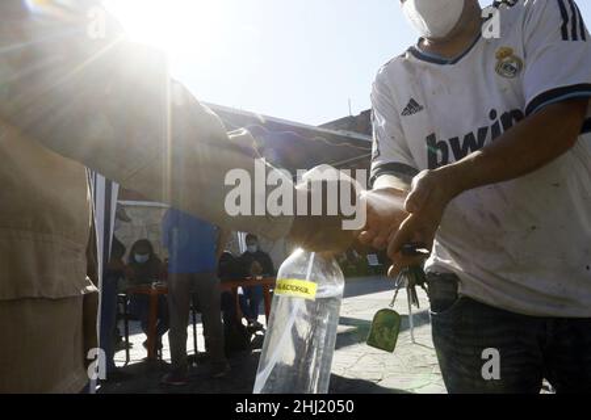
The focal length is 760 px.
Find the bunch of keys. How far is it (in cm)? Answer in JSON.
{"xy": [389, 315], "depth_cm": 114.0}
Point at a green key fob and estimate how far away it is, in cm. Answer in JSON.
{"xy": [385, 331], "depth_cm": 113.3}
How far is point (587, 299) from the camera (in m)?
1.067
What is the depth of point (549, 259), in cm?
108.0
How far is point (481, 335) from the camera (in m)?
1.099
